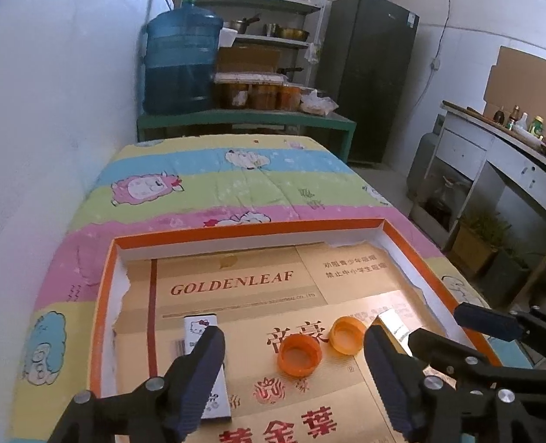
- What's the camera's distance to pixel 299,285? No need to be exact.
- about 9 in
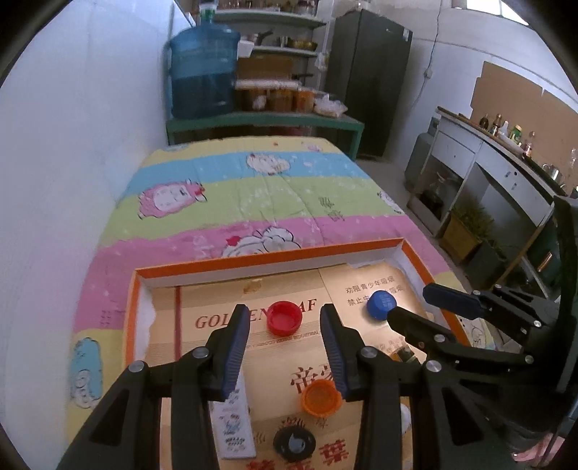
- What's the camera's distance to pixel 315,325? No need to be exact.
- about 8 in
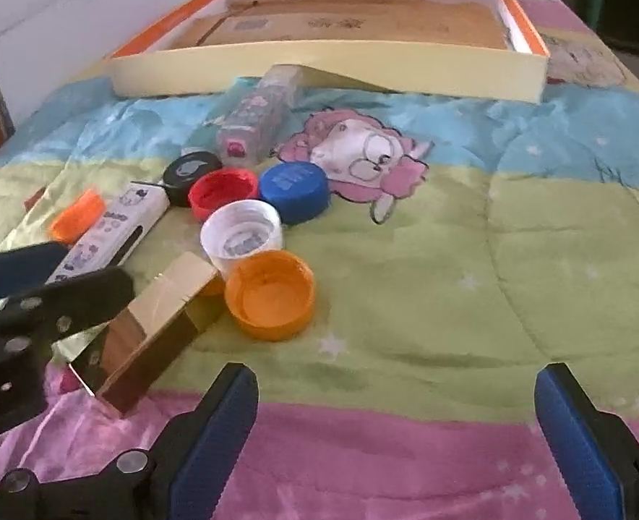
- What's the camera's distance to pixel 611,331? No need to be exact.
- about 5 in
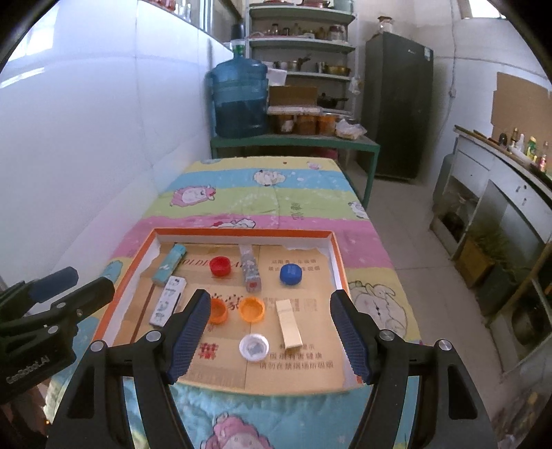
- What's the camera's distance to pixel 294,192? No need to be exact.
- about 19 in
